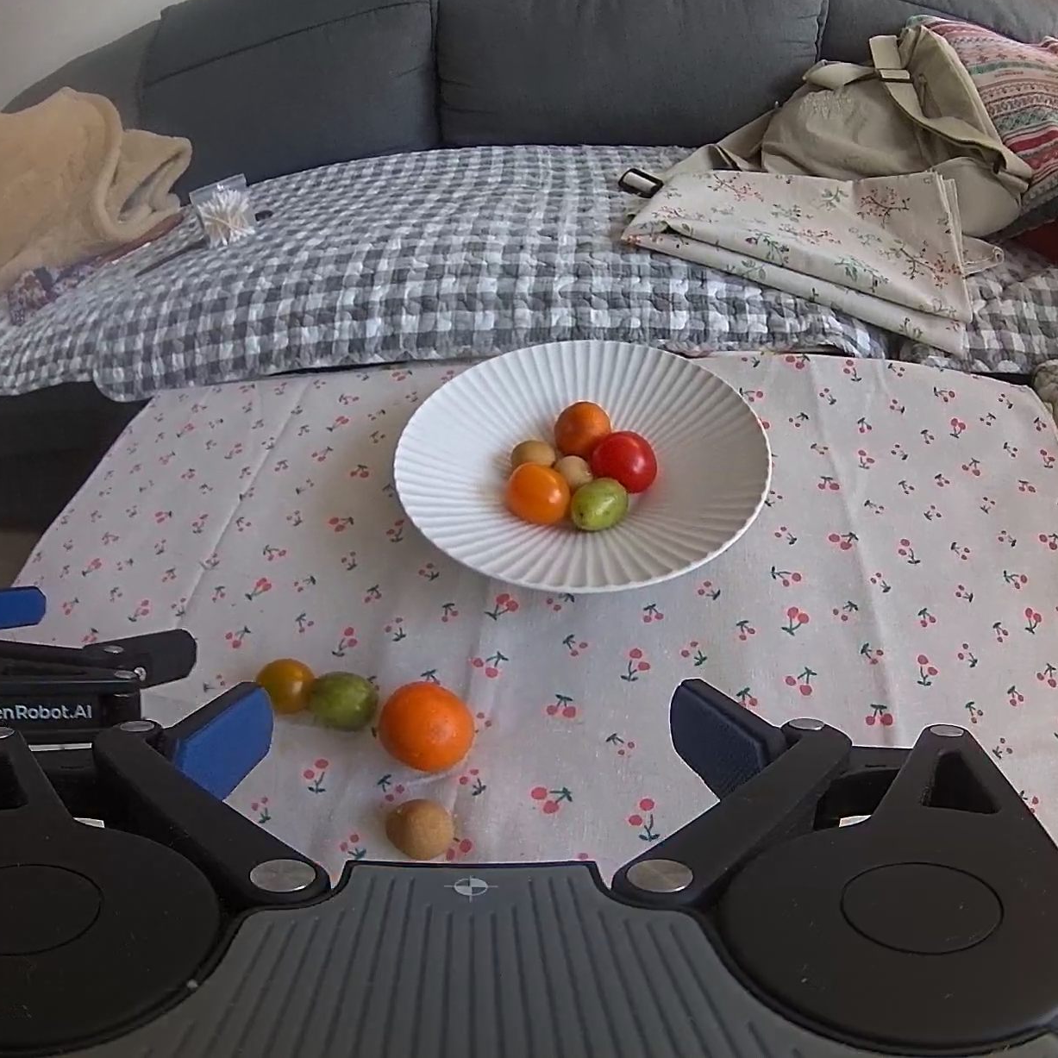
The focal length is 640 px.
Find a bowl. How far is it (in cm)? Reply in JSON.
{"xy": [472, 541], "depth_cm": 33.2}
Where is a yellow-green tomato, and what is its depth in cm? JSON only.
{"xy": [287, 684], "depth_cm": 30.8}
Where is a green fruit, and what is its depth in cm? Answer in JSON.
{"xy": [342, 700], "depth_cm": 29.3}
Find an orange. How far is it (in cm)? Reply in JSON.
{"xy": [428, 725], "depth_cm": 26.6}
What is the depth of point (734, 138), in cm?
68.4
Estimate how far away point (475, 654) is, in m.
0.32
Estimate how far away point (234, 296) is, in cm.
56.3
